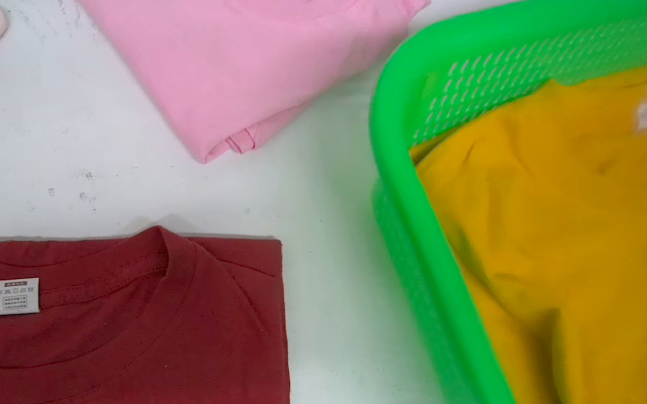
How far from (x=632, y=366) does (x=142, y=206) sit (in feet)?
1.045

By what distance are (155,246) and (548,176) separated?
0.866 ft

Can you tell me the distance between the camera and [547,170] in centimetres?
30.2

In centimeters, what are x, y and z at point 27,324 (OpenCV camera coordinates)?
(-17.7, 6.8, 19.1)

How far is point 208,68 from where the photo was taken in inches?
10.81

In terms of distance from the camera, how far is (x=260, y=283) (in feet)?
0.763

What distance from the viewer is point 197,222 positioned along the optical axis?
0.249 m

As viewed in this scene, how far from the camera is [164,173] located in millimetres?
253

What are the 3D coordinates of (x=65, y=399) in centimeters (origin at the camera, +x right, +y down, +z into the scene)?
(-14.6, 10.5, 18.3)

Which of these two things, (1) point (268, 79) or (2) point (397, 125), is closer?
(2) point (397, 125)

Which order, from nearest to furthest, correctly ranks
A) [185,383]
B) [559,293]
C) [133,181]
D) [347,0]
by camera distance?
1. [185,383]
2. [133,181]
3. [559,293]
4. [347,0]

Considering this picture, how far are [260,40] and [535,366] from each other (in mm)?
272

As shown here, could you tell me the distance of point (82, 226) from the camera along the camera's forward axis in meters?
0.227

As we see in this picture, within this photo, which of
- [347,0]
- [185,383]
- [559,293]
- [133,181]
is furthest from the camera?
[347,0]

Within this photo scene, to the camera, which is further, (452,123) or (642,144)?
(642,144)

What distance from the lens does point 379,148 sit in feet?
0.663

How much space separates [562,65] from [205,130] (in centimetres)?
24.1

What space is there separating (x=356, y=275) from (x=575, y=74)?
0.669 ft

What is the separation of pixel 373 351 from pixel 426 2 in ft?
0.842

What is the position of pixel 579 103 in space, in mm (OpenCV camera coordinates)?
(171, -61, 324)

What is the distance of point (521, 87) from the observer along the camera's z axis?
0.998 ft

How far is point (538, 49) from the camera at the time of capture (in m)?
0.276
